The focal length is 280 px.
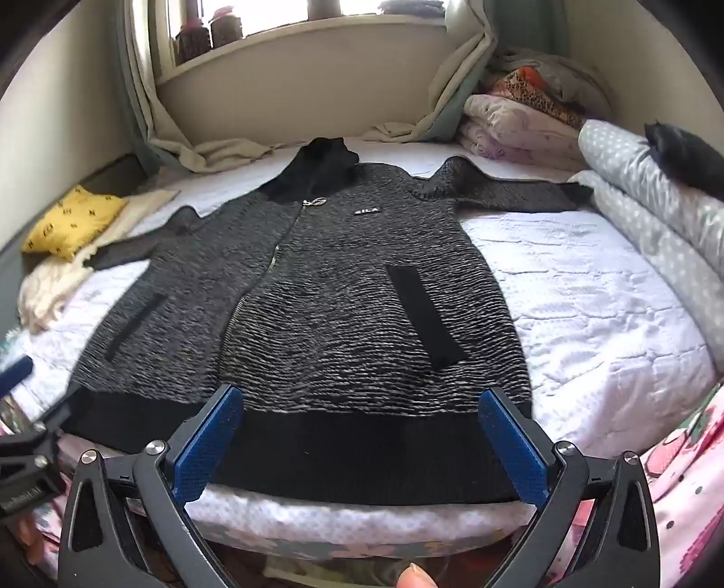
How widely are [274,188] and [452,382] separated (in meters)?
0.563

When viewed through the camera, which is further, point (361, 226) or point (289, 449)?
point (361, 226)

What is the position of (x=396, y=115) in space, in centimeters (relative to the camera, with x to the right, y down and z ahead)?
(14.7, -75.1, 88.6)

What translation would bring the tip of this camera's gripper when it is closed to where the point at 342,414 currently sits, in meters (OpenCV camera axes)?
(-0.012, 0.033, 0.047)

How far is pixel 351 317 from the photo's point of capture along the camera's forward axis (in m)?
0.234

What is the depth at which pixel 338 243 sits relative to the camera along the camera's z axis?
0.363 m

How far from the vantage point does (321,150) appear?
0.670 m

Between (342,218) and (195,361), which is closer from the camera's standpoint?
(195,361)

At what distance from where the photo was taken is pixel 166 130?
75.9 cm

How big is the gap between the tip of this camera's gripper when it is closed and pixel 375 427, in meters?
0.057

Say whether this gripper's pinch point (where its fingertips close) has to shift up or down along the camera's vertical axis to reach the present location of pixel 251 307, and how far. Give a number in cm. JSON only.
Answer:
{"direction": "up", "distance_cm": 3.9}

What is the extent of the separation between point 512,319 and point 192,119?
1.320 metres

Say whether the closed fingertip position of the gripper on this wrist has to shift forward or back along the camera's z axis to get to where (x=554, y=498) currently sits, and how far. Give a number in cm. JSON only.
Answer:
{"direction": "back", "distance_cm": 8.4}

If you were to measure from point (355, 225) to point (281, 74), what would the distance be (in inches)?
35.56

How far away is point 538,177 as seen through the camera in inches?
21.07

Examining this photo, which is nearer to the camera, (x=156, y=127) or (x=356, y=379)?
(x=356, y=379)

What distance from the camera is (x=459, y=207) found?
394mm

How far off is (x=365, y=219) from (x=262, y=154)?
2.399ft

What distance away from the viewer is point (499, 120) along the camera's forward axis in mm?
529

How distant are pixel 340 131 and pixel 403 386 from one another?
3.520ft

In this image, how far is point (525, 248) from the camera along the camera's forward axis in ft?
1.023

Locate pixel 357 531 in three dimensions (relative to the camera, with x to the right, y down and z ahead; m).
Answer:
(-0.001, 0.139, 0.136)

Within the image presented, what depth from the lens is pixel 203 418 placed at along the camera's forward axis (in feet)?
0.269

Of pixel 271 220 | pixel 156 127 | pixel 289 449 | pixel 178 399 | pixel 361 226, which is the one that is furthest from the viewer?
pixel 156 127

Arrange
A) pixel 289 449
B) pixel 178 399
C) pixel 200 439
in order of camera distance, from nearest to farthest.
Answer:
1. pixel 200 439
2. pixel 289 449
3. pixel 178 399

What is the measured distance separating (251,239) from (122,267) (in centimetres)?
34.9

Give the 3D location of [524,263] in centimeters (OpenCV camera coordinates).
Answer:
(19.5, -5.5, 28.7)
